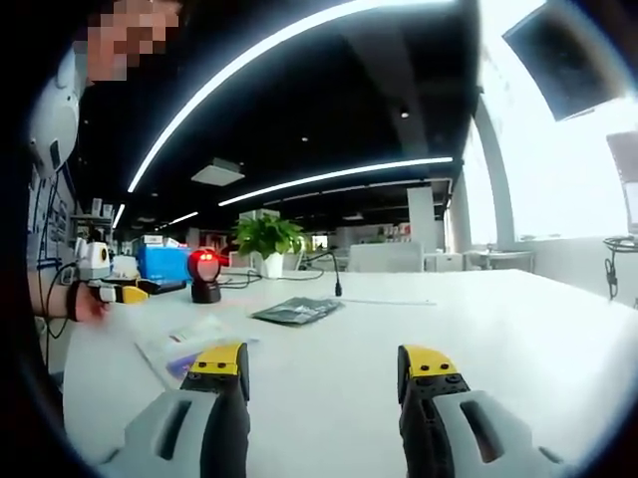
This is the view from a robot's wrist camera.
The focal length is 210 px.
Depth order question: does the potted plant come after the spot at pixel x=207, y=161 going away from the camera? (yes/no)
No

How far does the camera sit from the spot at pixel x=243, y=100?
2.079 m

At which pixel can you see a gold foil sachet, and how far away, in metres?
I don't see a gold foil sachet.

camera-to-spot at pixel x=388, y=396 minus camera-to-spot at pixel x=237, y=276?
-0.846 m

